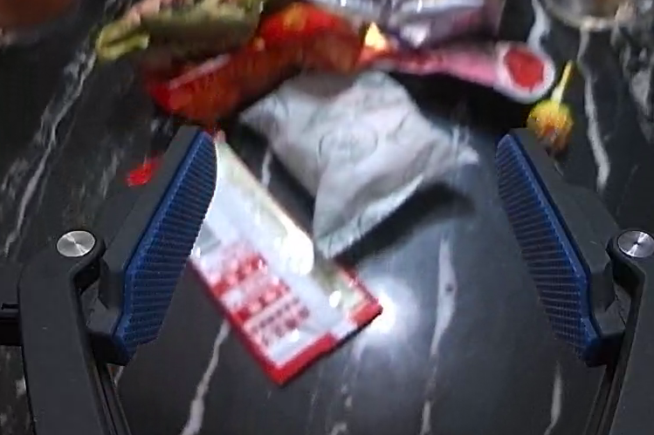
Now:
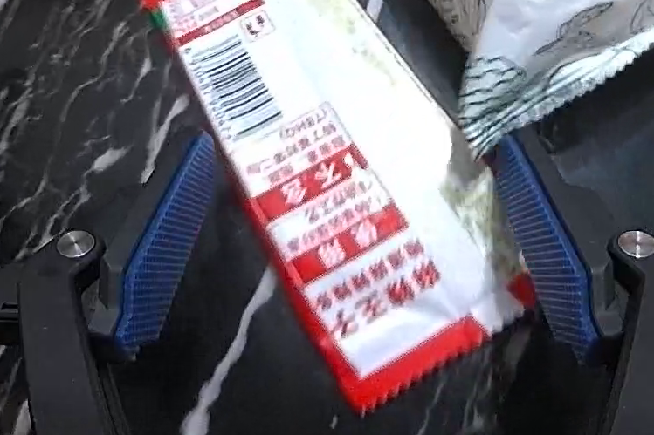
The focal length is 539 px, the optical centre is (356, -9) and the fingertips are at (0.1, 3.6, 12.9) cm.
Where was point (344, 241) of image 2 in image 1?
[260, 300]
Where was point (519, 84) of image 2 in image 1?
[342, 219]
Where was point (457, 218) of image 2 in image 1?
[317, 285]
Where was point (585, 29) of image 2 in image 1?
[374, 188]
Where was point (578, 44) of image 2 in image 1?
[372, 195]
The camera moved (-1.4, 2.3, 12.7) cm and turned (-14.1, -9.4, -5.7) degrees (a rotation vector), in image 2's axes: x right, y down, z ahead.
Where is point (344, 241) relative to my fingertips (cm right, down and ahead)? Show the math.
Match in image 1: (260, 300)
Lens distortion: too large to triangulate
Depth ~ 11.3 cm
Right of the camera ~ -0.3 cm
Down from the camera ~ 5.7 cm
From the fingertips = (right, down, depth) - fingertips = (-0.3, 5.7, 11.3) - (0.1, 3.6, 12.9) = (-0.4, 2.1, -1.6) cm
Is that point where the fingertips would close? maybe
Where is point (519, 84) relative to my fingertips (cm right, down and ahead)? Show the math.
Match in image 1: (342, 219)
Lens distortion: too large to triangulate
Depth ~ 11.2 cm
Right of the camera = (x - centre x) * depth / focal length = (519 - 356) * 11.2 / 539 = 3.4 cm
Down from the camera = (y - centre y) * depth / focal length = (84 - (-9)) * 11.2 / 539 = 1.9 cm
From the fingertips = (right, down, depth) - fingertips = (3.4, 1.9, 11.2) - (0.1, 3.6, 12.9) = (3.3, -1.7, -1.7) cm
Is that point where the fingertips would close? no
